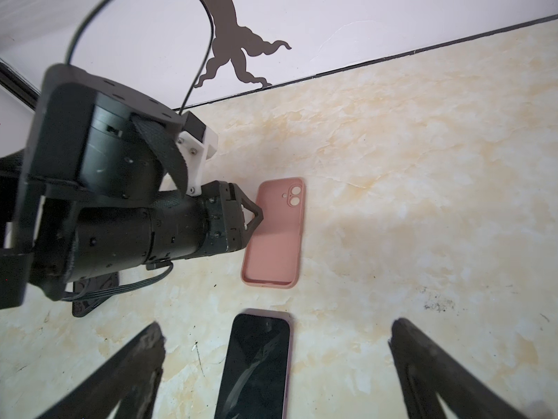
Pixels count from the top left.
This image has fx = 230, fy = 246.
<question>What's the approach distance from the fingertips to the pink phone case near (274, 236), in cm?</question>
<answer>20.4 centimeters</answer>
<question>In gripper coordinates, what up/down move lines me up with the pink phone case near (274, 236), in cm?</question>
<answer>10.0 centimeters down</answer>
